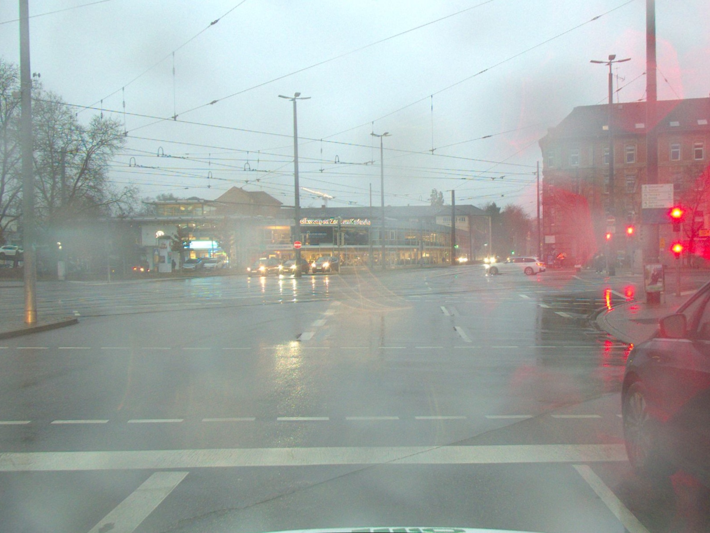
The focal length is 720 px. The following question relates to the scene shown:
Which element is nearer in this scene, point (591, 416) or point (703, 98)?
point (591, 416)

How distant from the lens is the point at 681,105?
9982mm

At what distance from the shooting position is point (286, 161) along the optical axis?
5654cm

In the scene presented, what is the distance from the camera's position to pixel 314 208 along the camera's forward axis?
2250 inches

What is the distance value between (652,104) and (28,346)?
36.0 feet

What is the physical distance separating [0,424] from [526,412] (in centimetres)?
501

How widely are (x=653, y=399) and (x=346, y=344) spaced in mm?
8070

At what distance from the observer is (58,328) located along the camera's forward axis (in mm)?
15786

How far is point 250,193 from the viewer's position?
56597 mm

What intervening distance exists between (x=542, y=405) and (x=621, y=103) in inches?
187

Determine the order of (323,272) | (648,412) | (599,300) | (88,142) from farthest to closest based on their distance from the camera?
(88,142)
(323,272)
(599,300)
(648,412)

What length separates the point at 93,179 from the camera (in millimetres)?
75274

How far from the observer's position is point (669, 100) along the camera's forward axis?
1006cm

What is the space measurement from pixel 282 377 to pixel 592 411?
395 cm

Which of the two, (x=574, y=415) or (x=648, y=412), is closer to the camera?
(x=648, y=412)

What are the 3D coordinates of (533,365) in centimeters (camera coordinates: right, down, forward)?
(264, 139, 1053)

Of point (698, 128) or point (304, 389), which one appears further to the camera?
point (698, 128)

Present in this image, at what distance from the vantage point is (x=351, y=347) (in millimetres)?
12847

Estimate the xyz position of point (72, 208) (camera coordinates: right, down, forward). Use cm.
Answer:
(-2898, -573, 7431)

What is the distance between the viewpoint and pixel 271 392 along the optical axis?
8.32m

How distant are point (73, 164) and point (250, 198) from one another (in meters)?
24.7

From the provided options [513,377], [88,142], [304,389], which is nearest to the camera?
[304,389]

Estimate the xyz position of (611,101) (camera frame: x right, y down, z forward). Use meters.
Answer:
(3.70, -2.27, 10.25)
